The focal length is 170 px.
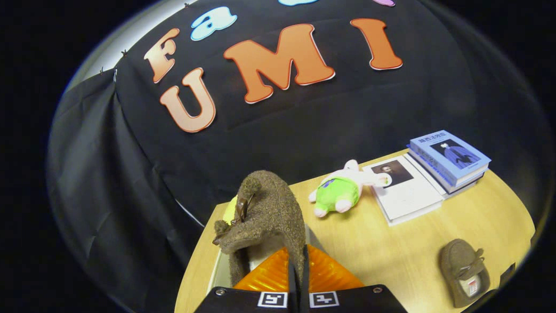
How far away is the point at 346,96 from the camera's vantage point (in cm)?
61.7

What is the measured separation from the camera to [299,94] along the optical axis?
0.65m

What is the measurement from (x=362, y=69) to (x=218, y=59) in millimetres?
594

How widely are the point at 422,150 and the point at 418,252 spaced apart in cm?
35.0

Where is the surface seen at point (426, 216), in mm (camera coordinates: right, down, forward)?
(371, 164, 295)

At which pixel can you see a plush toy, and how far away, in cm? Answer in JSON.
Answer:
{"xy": [341, 190], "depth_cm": 40.3}

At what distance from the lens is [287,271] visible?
9.0cm

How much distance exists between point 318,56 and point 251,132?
0.46 metres

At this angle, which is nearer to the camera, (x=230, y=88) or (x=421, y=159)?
(x=421, y=159)

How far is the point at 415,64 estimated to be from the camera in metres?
0.48

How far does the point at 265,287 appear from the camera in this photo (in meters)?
0.07

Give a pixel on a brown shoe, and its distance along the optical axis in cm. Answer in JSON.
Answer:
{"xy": [266, 216], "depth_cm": 13.9}

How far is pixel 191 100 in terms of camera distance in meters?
0.71

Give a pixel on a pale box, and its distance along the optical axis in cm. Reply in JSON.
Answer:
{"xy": [219, 273], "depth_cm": 24.8}

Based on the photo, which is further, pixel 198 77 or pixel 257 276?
pixel 198 77

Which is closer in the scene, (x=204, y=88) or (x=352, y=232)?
(x=352, y=232)

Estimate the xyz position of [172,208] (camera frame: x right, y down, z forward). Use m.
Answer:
(-0.664, 0.344, 0.898)

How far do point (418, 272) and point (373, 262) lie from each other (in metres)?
0.11

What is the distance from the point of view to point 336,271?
8.3 centimetres

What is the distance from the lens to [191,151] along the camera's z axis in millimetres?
836
